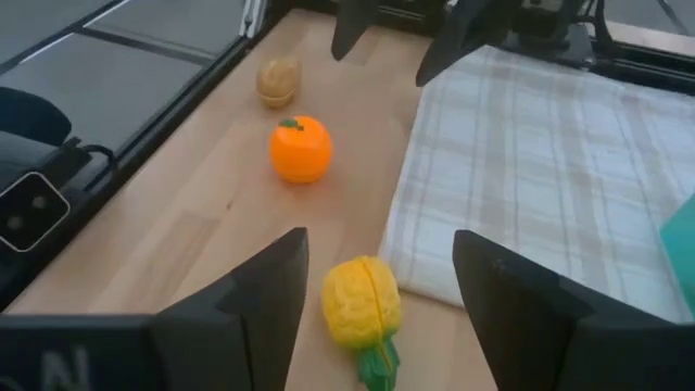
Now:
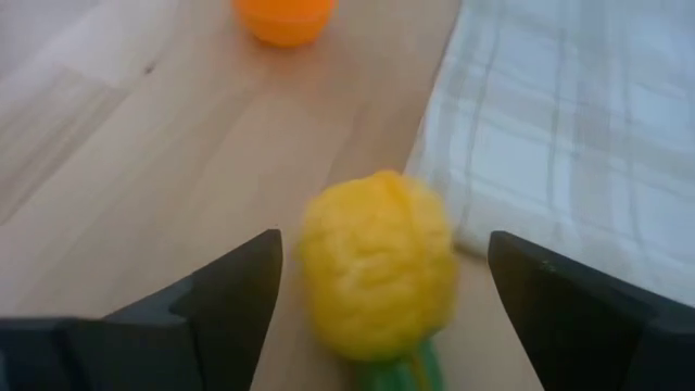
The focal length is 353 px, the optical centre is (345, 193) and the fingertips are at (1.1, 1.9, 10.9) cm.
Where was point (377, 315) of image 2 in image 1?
[360, 324]
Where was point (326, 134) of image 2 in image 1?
[331, 233]
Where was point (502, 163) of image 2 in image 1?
[434, 241]
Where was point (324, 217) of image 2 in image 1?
[332, 281]
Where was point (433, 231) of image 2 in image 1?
[384, 284]
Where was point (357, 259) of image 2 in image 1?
[348, 298]
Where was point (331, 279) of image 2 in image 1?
[337, 309]
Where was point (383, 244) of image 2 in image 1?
[360, 290]
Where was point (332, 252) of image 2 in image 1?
[337, 296]
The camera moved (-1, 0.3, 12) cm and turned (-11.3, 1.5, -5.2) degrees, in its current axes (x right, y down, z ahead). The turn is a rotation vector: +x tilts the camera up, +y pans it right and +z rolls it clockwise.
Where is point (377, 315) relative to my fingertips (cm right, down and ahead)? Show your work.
In image 1: (360, 324)
Lens distortion: small
Without the rotation = (360, 324) rotated by (11.3, -1.5, 5.2) degrees = (342, 250)
Shift in y = 250 - 315 = -65 px
Pixels from centre = 250 - 193 = 57 px
Depth = (focal length * move down - pixels from centre * move ahead) / shift = (353 * 0.3 - 57 * 12) / (-65) = (105.9 - 684) / (-65) = -578.1 / (-65) = 8.9 cm
Right of the camera = (x - centre x) * depth / focal length = (377 - 345) * 8.9 / 353 = 0.8 cm
Down from the camera = (y - centre y) * depth / focal length = (315 - 193) * 8.9 / 353 = 3.1 cm
From the fingertips = (right, down, depth) - fingertips = (0.8, 3.1, 8.9) - (1.1, 1.9, 10.9) = (-0.3, 1.2, -2.0) cm
Between the fingers? yes
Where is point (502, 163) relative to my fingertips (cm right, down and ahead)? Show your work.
In image 1: (434, 241)
Lens distortion: small
Without the rotation = (434, 241) rotated by (11.3, -1.5, 5.2) degrees = (422, 178)
Shift in x = 422 - 502 = -80 px
Pixels from centre = 422 - 345 = 77 px
Depth = (focal length * move right - pixels from centre * move ahead) / shift = (353 * (-1) - 77 * 12) / (-80) = (-353 - 924) / (-80) = -1277 / (-80) = 16.0 cm
Right of the camera = (x - centre x) * depth / focal length = (502 - 345) * 16.0 / 353 = 7.1 cm
Down from the camera = (y - centre y) * depth / focal length = (163 - 193) * 16.0 / 353 = -1.4 cm
From the fingertips = (right, down, depth) - fingertips = (7.1, -1.4, 16.0) - (1.1, 1.9, 10.9) = (6.0, -3.3, 5.1) cm
Between the fingers? no
